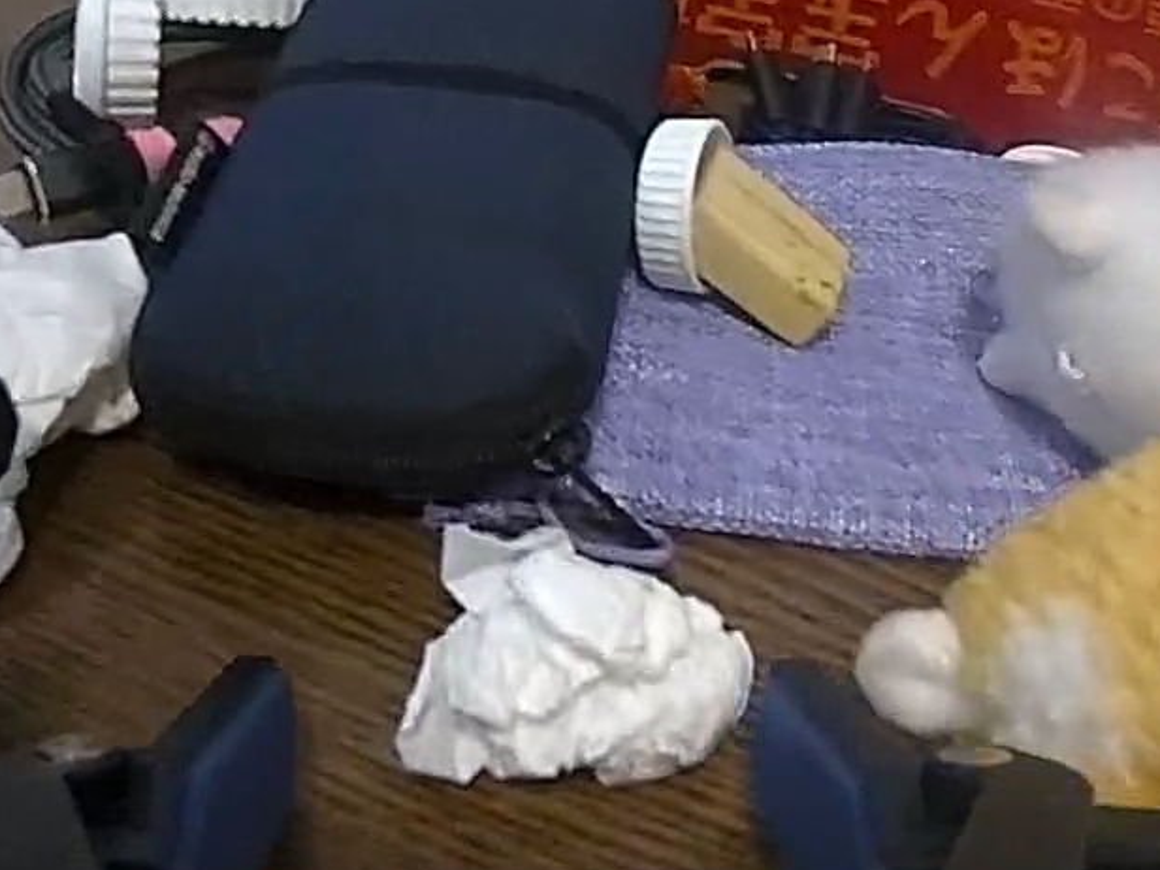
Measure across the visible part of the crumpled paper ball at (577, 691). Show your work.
Actual span ~ 2.7 cm
Endpoints: (555, 779), (611, 566)
Span in pixels = sqrt((611 - 555)**2 + (779 - 566)**2) = 220 px
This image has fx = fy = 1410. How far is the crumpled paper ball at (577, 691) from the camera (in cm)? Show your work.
Depth = focal length * actual span / span in pixels = 1410 * 2.7 / 220 = 17.3 cm
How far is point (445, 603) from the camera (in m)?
0.198
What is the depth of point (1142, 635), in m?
0.138
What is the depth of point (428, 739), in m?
0.169
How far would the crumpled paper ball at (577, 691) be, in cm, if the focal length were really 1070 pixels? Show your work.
Depth = focal length * actual span / span in pixels = 1070 * 2.7 / 220 = 13.1 cm
